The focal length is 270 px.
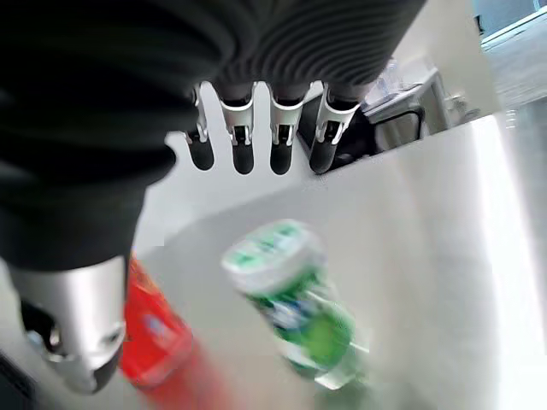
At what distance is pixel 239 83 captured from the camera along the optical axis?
80 millimetres

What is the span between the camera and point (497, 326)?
17.1 centimetres

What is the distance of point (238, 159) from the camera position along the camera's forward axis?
183 mm

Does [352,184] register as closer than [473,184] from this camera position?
No

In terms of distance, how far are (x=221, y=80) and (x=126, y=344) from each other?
0.879ft

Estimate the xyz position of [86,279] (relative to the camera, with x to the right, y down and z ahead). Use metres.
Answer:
(-0.036, 0.013, 0.056)

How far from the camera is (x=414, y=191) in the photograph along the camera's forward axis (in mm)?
375

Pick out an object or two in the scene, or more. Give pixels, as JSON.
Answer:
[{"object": "green bottle", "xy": [295, 303]}]

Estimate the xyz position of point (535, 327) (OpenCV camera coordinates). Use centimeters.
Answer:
(16.7, 6.6, 16.1)

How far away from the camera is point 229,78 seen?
0.249ft

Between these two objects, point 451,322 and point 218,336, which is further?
point 218,336

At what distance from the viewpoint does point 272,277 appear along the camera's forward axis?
0.145 meters

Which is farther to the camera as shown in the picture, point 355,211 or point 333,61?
point 355,211

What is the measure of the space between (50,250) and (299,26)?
7.0cm

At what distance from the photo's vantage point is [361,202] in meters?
0.417

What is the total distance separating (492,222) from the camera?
0.258m

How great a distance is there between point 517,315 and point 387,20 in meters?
0.206

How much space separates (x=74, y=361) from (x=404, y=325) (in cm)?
21.1
